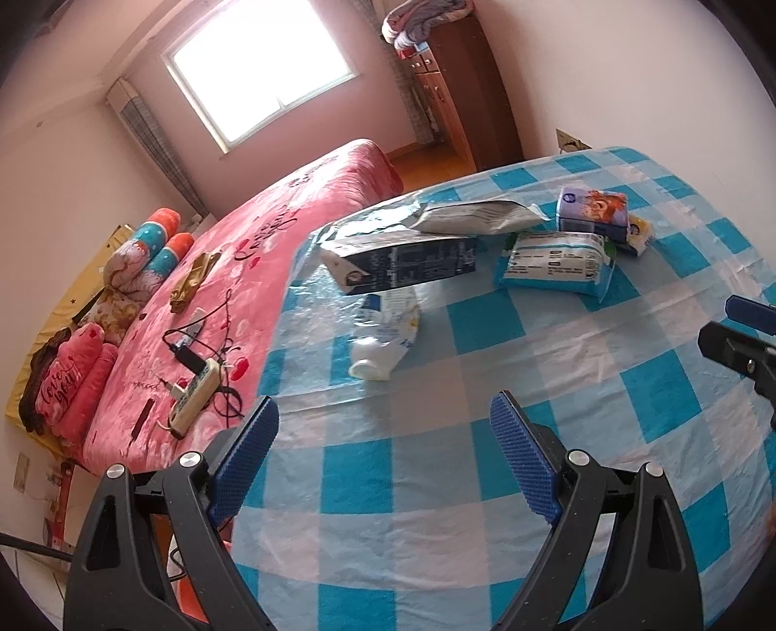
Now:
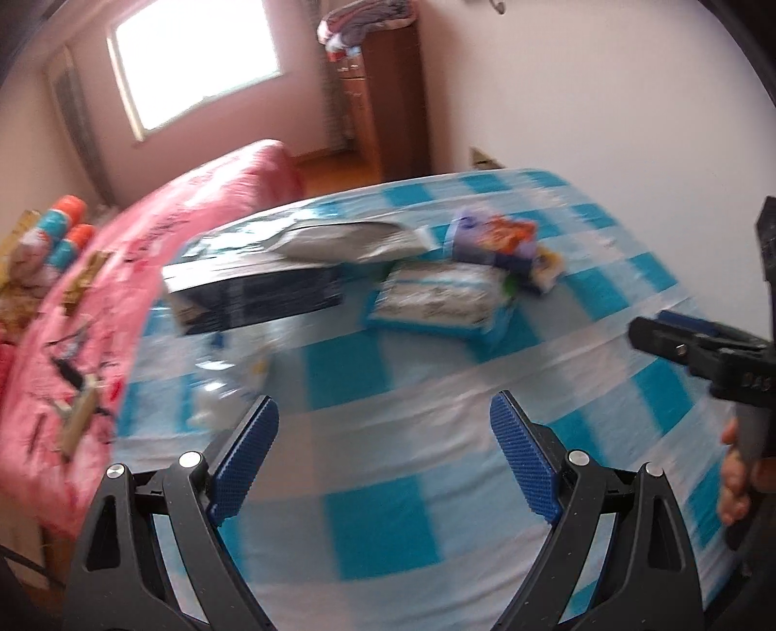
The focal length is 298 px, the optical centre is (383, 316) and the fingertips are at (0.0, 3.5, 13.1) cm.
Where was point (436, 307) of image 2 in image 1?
[555, 266]
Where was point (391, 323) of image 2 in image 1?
[521, 281]
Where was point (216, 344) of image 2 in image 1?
[365, 307]
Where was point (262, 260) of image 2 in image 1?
[405, 235]
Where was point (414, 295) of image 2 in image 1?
[536, 258]
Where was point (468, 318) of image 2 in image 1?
[581, 273]
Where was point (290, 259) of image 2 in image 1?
[430, 233]
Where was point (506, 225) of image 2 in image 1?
[601, 198]
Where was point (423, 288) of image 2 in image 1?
[542, 252]
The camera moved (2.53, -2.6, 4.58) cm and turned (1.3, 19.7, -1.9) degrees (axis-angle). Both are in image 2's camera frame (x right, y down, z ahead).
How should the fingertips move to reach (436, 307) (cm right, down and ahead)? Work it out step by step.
In image 1: (555, 266)
Lens distortion: too large to triangulate
Depth: about 19.7 cm
Right of the camera = (x - centre x) * depth / focal length = (436 - 383) * 19.7 / 298 = 3.5 cm
Down from the camera = (y - centre y) * depth / focal length = (307 - 316) * 19.7 / 298 = -0.6 cm
Offset = (right, down, depth) - fingertips = (3.5, -0.6, 19.7) - (0.0, 3.5, 13.1) = (3.5, -4.1, 6.6) cm
Would the fingertips close on that exact spot? no
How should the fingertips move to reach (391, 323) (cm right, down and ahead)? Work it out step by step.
In image 1: (521, 281)
Lens distortion: too large to triangulate
Depth: about 21.2 cm
Right of the camera = (x - centre x) * depth / focal length = (391 - 383) * 21.2 / 298 = 0.6 cm
Down from the camera = (y - centre y) * depth / focal length = (323 - 316) * 21.2 / 298 = 0.5 cm
Offset = (right, down, depth) - fingertips = (0.6, 0.5, 21.2) - (0.0, 3.5, 13.1) = (0.6, -3.0, 8.1) cm
Would the fingertips close on that exact spot? no
